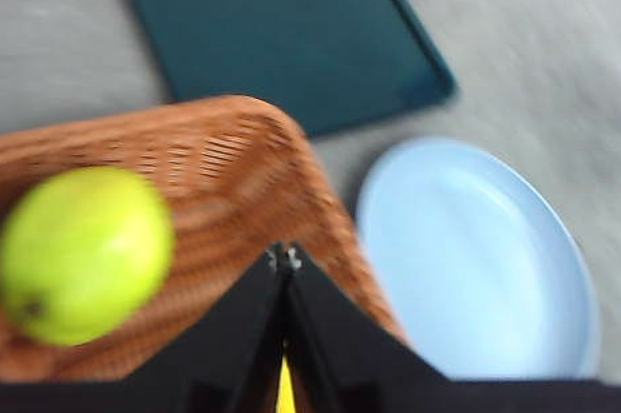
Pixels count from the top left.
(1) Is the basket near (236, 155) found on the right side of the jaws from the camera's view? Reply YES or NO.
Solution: NO
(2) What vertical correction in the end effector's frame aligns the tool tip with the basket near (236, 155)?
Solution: down 0.066 m
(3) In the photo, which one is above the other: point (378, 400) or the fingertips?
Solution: the fingertips
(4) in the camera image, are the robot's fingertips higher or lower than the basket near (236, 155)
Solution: lower
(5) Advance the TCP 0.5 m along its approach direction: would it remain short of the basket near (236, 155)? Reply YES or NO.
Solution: NO
